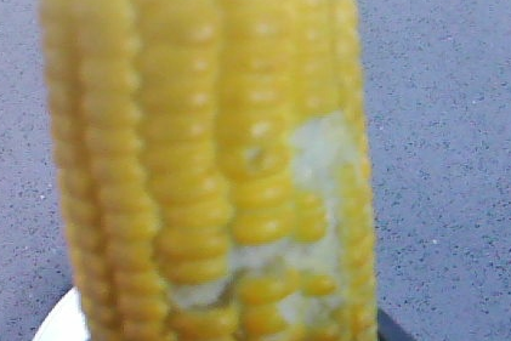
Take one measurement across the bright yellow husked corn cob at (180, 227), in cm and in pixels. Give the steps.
Physical span ≈ 4.5 cm
Edges: (67, 237), (371, 212)
Apparent span = √((371 − 67)² + (237 − 212)²) = 305 px
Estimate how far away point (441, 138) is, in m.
0.470
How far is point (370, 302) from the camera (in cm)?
9.3
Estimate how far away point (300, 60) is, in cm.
7.7
